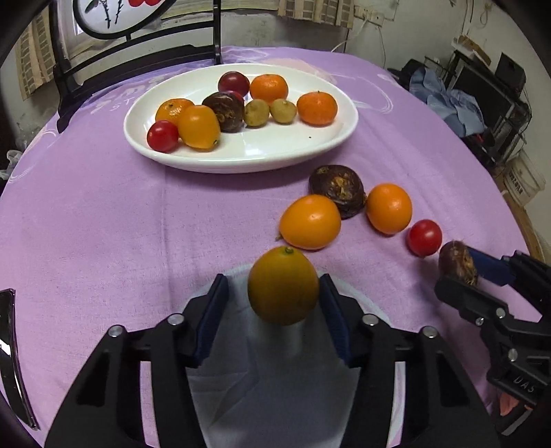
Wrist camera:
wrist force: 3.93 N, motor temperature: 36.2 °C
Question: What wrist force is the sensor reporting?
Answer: 3.93 N

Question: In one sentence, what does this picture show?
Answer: A black gripper holds a round yellow-orange fruit above a table where more small fruits lie loose and in a white dish.

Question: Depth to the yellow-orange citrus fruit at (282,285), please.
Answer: 9.2cm.

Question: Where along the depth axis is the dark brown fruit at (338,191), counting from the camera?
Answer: 14.2cm.

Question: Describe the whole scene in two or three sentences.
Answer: A table with a purple covering holds a white dish of small orange, red, green and dark brown round items, with a few more lying loose on the cloth. Black gripper fingers in the foreground hold a yellow-orange fruit, and another black gripper at the right holds a dark brown item. Behind the table are a black metal chair back and a pale wall, with some cloth and equipment to the right.

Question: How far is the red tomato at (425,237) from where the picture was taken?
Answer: 12.9cm.

